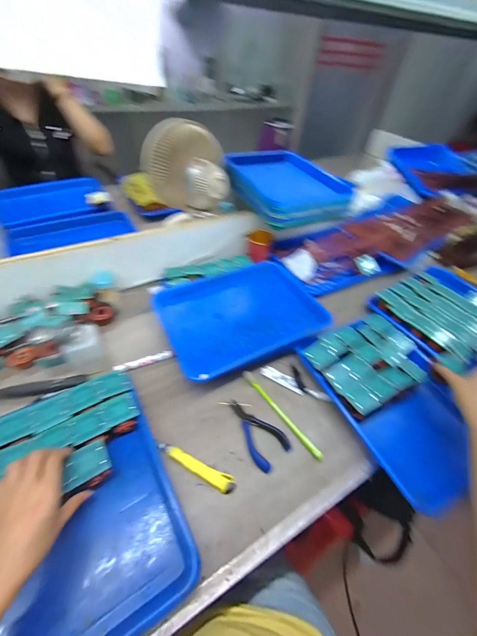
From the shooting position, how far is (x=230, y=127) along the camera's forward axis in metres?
2.28

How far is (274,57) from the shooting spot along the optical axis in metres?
1.99

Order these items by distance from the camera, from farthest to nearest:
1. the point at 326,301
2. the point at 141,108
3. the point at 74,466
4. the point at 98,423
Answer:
1. the point at 141,108
2. the point at 326,301
3. the point at 98,423
4. the point at 74,466

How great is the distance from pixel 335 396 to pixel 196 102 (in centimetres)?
236.5

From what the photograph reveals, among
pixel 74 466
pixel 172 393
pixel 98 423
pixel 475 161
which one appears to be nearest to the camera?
pixel 74 466

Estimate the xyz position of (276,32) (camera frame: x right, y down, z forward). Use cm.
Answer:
(25.7, -195.0, 184.4)

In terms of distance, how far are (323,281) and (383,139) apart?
4.905ft

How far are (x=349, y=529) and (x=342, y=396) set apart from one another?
337 mm

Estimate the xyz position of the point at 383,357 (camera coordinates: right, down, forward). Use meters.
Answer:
(0.284, 0.078, 0.528)

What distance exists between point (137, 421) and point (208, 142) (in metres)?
0.71

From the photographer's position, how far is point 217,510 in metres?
0.38

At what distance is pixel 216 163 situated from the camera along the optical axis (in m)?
0.77

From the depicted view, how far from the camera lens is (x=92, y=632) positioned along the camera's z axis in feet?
0.98

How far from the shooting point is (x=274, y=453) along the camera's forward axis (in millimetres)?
436

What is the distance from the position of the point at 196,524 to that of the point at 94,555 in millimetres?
131

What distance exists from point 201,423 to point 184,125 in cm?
70.7

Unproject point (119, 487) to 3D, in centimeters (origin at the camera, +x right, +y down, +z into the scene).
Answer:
(-17.3, 24.6, 39.1)

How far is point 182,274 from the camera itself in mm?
660

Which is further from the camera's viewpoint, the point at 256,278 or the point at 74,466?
the point at 256,278

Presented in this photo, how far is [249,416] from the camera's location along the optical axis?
47.6cm

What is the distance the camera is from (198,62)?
5.805 ft

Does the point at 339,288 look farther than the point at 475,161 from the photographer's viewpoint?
No

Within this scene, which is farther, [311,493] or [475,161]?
[475,161]
